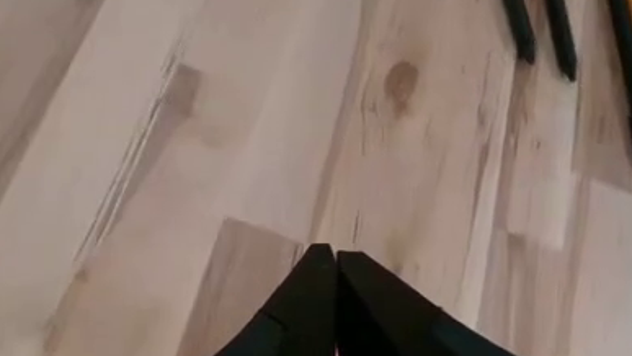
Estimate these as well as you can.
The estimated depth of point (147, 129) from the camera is 23.6 cm.
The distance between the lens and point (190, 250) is 22.7 cm.
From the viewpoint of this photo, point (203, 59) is 25.5 cm away.
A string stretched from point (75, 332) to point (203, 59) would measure 13.5 cm.
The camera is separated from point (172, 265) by 22.3 cm.
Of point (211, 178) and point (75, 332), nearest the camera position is point (75, 332).
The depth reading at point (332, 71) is 27.6 cm.
